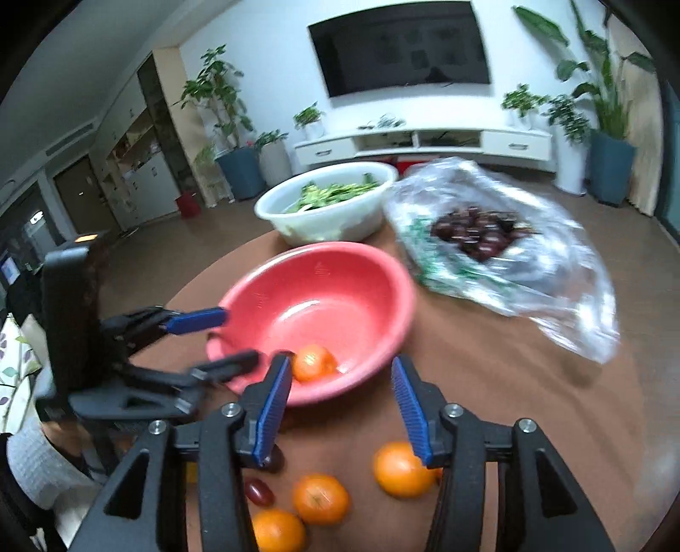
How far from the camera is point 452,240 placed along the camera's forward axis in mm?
296

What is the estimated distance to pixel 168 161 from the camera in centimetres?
249.3

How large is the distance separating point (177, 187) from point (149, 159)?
745mm

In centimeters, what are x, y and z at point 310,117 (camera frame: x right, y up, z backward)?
(-25.1, 144.5, -175.4)

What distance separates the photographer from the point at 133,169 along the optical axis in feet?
9.14

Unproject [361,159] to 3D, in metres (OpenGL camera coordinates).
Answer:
(0.167, 1.113, -1.922)

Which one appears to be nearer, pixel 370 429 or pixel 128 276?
pixel 370 429

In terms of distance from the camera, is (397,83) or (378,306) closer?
(378,306)

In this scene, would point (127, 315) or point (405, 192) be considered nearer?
point (127, 315)

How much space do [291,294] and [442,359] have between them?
190 millimetres

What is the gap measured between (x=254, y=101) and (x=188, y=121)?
0.92 metres

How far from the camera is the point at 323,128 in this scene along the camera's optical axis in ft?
6.30

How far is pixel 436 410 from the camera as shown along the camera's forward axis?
76mm

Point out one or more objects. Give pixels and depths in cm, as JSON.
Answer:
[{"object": "small dark red fruit", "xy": [259, 492], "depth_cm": 15.0}, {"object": "bowl", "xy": [322, 311], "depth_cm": 29.9}]

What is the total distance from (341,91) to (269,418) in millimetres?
2376

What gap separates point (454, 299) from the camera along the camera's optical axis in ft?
0.88

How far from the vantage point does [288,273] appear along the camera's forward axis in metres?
0.31

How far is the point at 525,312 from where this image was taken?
19.3cm
